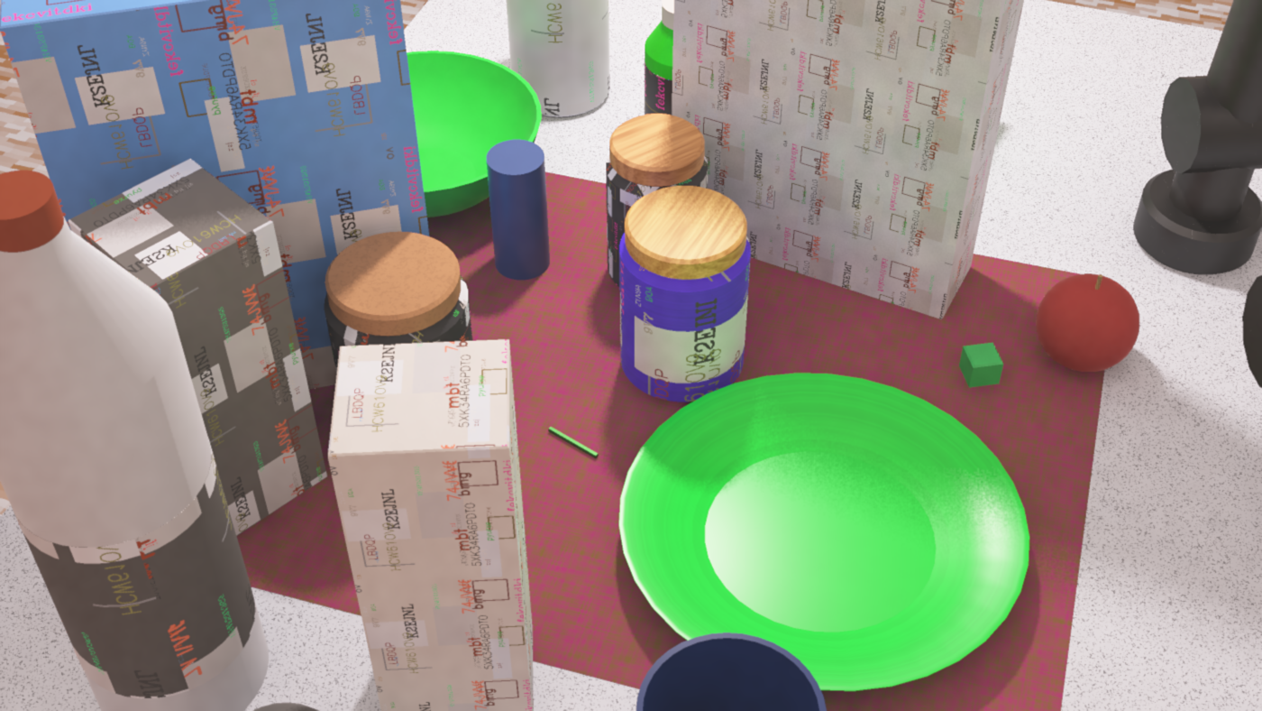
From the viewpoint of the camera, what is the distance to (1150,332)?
97.5 cm

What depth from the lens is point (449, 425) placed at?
2.060ft

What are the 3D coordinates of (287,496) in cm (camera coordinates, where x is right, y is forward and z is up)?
(-19.5, 87.2, -8.0)

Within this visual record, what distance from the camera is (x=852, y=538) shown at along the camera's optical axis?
85.1cm

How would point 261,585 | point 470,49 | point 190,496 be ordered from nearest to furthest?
point 190,496
point 261,585
point 470,49

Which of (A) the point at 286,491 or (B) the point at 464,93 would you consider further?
(B) the point at 464,93

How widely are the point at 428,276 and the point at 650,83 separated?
0.305m

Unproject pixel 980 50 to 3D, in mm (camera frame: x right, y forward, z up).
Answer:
(192, 845, 167)

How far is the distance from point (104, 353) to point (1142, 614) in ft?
1.781

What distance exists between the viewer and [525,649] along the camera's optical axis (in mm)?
717

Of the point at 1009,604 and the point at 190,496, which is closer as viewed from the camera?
the point at 190,496

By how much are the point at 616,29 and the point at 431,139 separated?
0.665ft

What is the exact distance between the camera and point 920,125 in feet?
2.937

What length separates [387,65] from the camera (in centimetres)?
79.8

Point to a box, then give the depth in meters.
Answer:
(223, 327), 0.768 meters

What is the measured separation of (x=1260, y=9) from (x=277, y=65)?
0.555 meters

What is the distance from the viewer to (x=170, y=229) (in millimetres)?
751

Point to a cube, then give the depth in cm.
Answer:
(981, 364), 92.7 cm

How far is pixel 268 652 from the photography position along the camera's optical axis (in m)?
0.802
